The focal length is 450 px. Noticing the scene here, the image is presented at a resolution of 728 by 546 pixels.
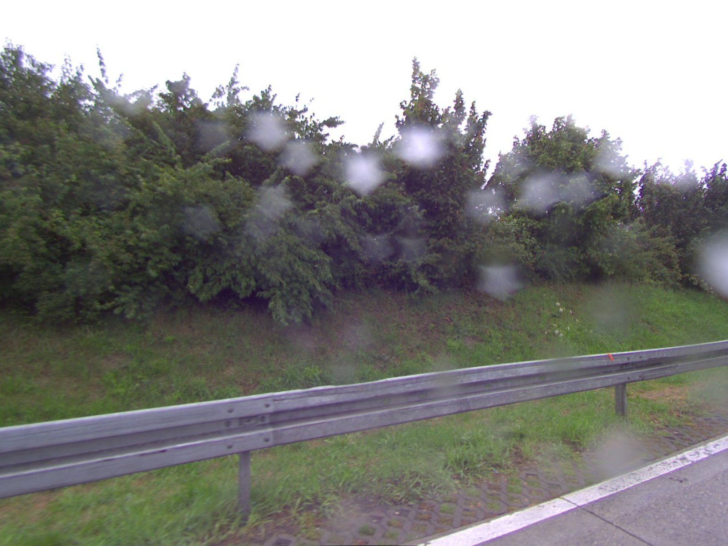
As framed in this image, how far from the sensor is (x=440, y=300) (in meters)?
8.83

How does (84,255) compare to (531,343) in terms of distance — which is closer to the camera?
(84,255)

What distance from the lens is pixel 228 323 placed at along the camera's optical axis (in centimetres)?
647

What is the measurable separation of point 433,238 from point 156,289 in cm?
475

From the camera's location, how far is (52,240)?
21.8ft

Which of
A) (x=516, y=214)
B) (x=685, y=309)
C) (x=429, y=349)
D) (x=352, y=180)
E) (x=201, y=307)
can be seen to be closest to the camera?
(x=201, y=307)

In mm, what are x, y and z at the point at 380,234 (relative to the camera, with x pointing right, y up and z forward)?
(311, 700, 8381)

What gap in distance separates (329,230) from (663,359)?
4.70 metres

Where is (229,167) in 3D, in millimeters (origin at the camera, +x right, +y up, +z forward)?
(-2246, 1688, 7542)

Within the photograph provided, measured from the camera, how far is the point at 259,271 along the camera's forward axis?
6.90m

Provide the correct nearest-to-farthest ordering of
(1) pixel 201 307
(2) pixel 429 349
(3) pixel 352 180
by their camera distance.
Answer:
(1) pixel 201 307
(2) pixel 429 349
(3) pixel 352 180

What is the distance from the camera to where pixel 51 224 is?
5.59m

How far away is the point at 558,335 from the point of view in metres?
8.91

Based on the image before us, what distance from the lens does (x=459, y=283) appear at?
9692 mm

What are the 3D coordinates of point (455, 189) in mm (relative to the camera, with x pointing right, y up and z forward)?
(1705, 1493, 8344)

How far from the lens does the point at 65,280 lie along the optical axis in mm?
5532

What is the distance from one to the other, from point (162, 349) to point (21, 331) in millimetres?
1594

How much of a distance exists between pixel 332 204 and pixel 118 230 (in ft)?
9.88

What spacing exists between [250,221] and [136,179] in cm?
154

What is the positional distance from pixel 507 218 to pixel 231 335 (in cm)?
696

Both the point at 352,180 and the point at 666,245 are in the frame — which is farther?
the point at 666,245

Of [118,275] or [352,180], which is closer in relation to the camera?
[118,275]

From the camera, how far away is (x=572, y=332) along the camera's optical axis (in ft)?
30.0
